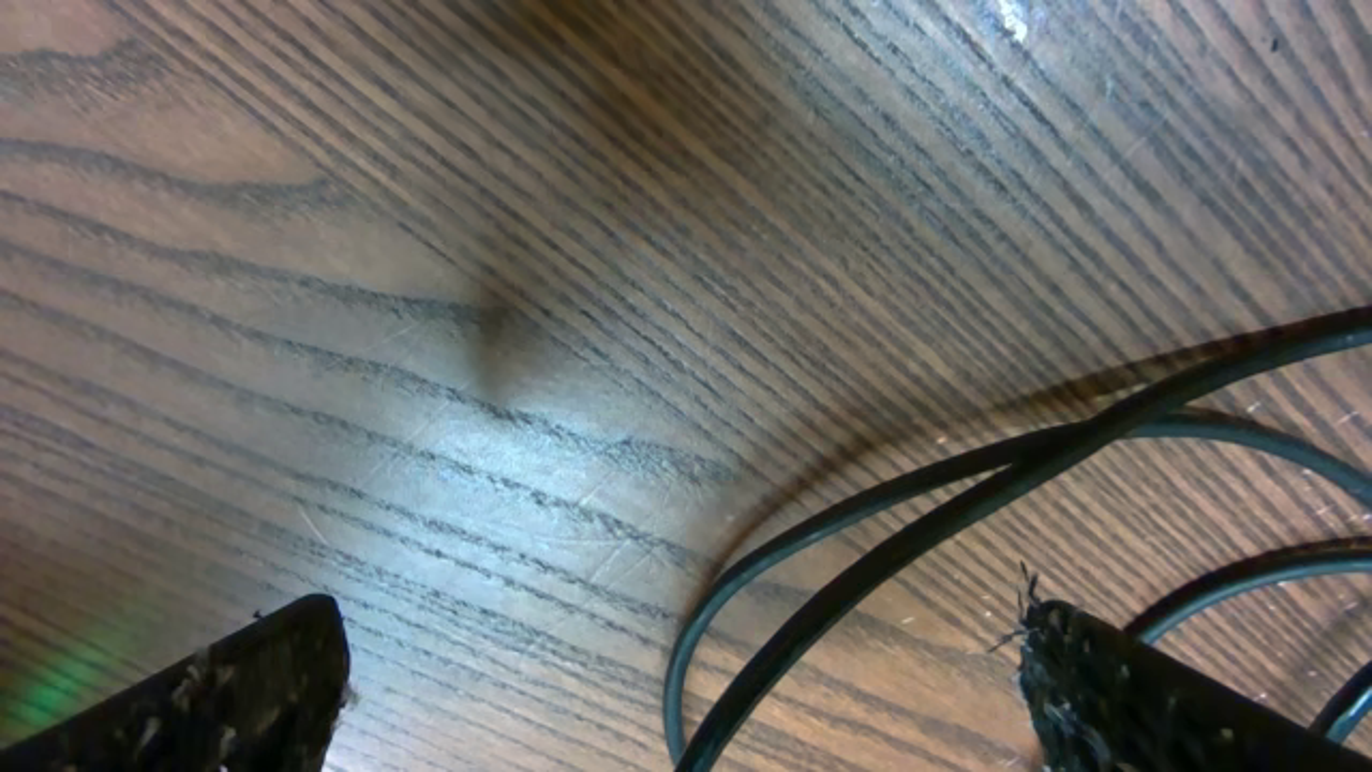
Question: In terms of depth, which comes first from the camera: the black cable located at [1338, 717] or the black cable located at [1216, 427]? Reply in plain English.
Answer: The black cable located at [1216, 427] is the nearer one.

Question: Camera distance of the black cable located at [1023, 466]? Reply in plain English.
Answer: Its depth is about 0.124 meters.

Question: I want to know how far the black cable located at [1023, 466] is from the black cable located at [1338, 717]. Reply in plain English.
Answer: Approximately 0.100 meters.

